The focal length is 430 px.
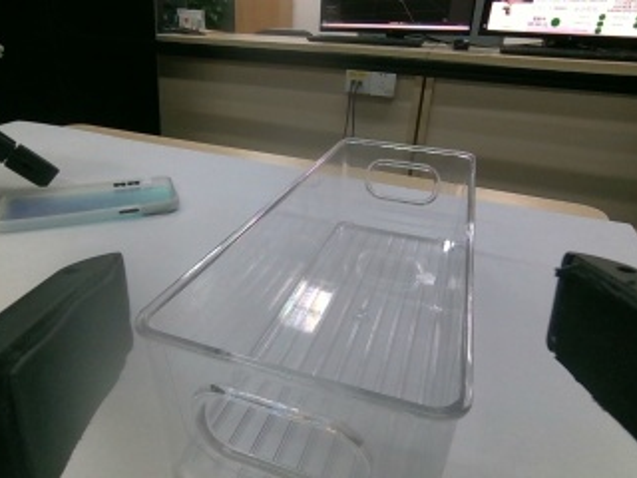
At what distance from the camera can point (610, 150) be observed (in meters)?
1.39

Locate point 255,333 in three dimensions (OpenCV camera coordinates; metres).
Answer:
(-0.034, 0.051, 0.231)

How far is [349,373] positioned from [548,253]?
0.21 m

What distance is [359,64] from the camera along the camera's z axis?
1.13 metres

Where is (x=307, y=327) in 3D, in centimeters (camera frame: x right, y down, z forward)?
(-0.7, 5.1, 25.0)

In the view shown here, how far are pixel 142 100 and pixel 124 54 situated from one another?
14.3 cm

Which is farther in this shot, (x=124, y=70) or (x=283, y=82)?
(x=283, y=82)

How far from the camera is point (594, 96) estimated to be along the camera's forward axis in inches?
52.60

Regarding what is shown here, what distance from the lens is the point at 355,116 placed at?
155.3 cm

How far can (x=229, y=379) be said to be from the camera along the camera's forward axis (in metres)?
0.13

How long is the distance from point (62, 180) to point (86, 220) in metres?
0.12

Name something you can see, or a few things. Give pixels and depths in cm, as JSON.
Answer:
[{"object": "phone case", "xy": [88, 204], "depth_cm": 36.9}, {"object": "bin", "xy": [357, 299], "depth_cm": 27.7}]

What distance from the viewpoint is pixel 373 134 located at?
156.7 centimetres

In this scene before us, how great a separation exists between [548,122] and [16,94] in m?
1.58

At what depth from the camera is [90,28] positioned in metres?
1.29

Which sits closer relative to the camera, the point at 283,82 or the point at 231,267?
the point at 231,267

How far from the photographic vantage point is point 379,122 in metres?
1.54

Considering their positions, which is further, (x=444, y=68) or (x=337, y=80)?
(x=337, y=80)
